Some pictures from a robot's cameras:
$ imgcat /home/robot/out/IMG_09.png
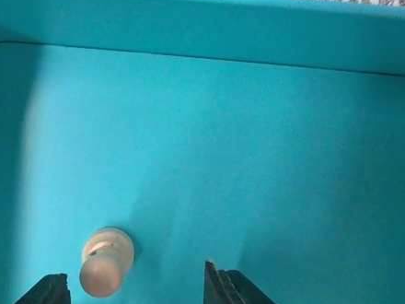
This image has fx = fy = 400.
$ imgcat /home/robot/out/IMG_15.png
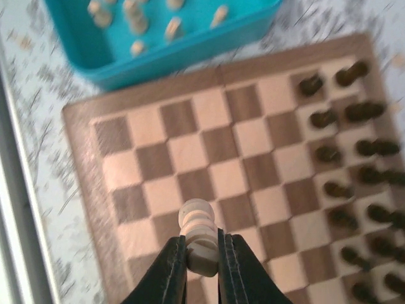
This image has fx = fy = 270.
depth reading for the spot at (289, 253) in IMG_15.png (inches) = 9.3
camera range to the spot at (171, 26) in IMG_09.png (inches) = 3.7
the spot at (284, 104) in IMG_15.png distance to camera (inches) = 9.5
